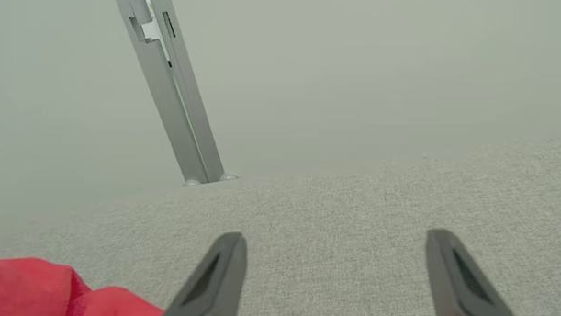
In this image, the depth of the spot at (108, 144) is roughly 780 millimeters.
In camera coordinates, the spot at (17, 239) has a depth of 423 millimeters.
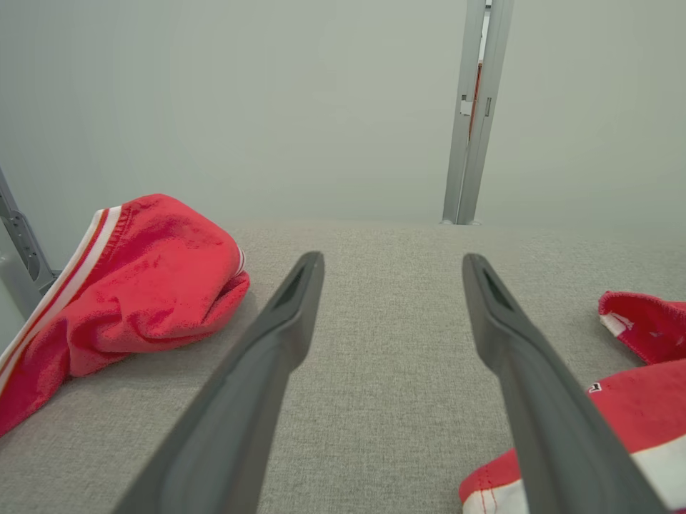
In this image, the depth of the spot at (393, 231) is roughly 432 millimeters.
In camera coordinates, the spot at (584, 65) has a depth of 572 millimeters.
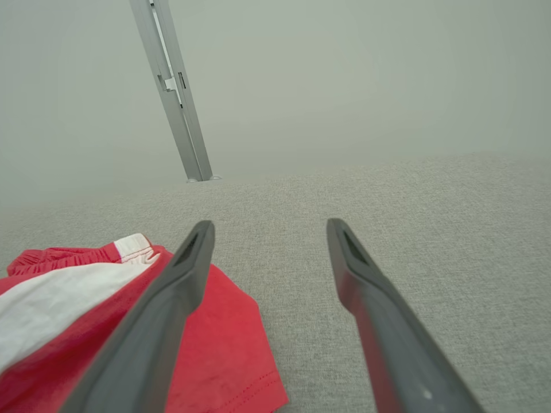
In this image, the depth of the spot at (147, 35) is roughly 584 millimeters.
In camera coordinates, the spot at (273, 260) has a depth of 263 millimeters.
